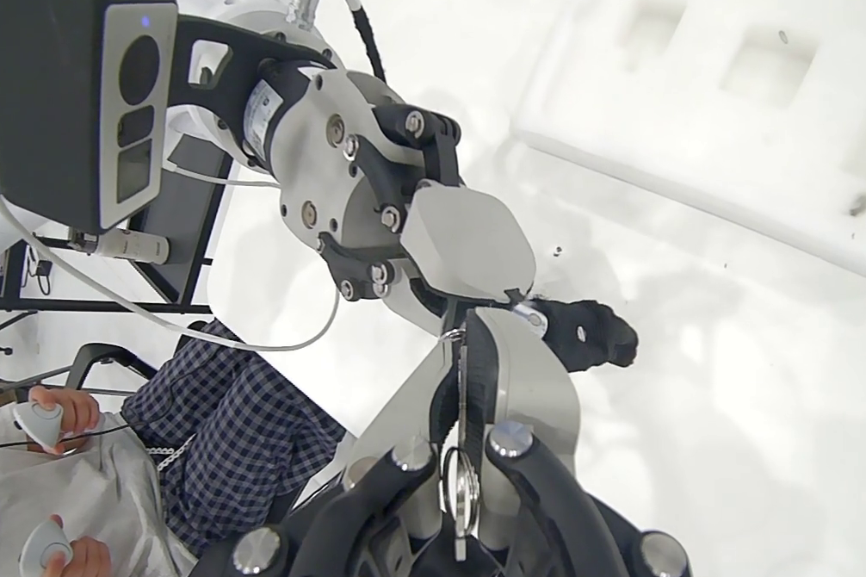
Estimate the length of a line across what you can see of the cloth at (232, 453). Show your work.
Physical size ≈ 31.3 cm
Edges: (156, 374), (274, 498)
Size in the image = √((274 - 156)² + (498 - 374)²) = 171 px
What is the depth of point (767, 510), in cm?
30.8
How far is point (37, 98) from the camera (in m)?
0.10
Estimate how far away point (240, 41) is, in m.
0.16
